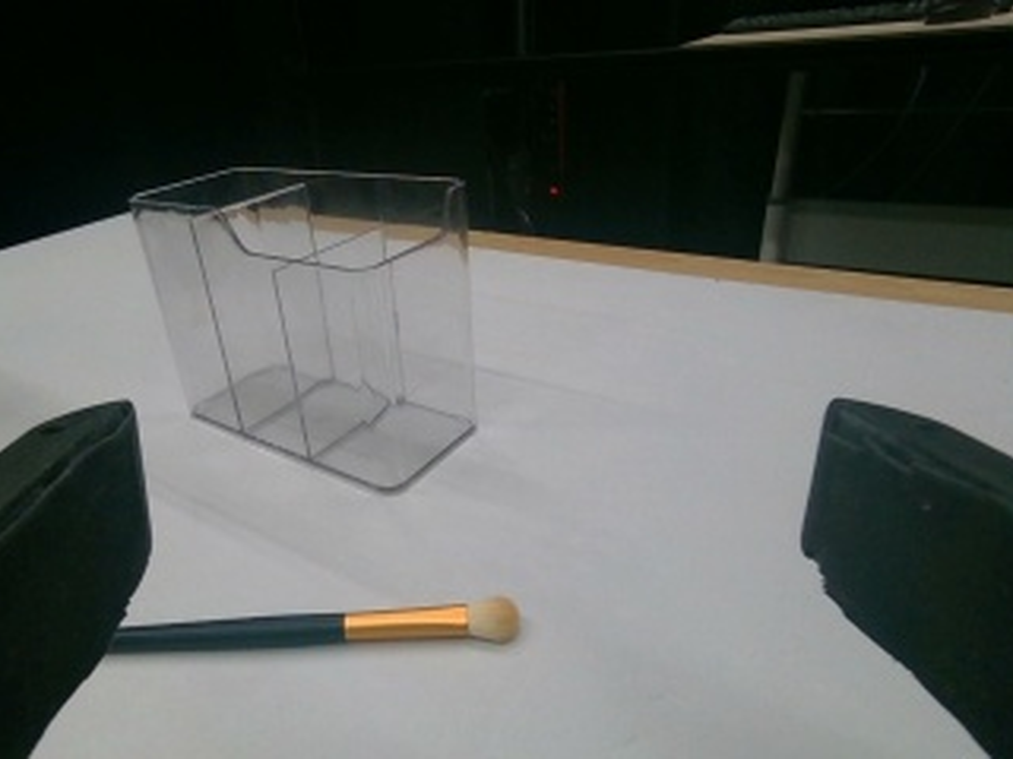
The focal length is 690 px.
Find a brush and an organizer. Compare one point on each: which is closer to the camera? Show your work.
Brush: at (482, 621), depth ≈ 18.6 cm
Organizer: at (362, 241), depth ≈ 26.6 cm
Comparison: 18.6 < 26.6
Answer: brush
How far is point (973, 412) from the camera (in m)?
0.26
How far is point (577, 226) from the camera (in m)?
2.12
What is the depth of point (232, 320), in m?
0.26
